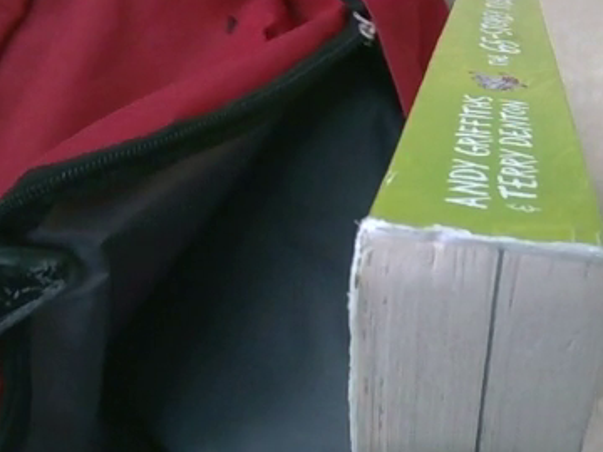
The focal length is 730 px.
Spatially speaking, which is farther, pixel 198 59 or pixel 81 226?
pixel 198 59

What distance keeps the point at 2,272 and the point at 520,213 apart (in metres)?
0.220

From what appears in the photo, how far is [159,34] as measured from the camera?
0.461 meters

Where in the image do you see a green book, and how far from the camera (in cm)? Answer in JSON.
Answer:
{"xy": [489, 129], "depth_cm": 9.5}

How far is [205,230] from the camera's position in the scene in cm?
44.1

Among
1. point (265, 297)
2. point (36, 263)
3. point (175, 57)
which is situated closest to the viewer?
point (36, 263)

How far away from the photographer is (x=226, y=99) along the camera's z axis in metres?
0.283

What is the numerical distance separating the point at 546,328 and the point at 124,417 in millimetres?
424

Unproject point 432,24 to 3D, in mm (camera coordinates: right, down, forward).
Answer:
(62, -95, 340)

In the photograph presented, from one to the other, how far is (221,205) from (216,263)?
3.3cm

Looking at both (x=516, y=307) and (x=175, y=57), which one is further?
(x=175, y=57)

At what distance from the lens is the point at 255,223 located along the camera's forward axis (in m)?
0.419

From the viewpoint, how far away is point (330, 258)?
15.16 inches

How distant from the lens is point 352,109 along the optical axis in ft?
1.257

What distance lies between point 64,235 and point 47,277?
16mm

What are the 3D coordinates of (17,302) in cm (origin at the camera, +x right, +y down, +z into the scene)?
(-9.0, 2.5, 26.4)

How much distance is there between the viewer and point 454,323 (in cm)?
6.5

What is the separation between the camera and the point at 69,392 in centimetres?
31.2
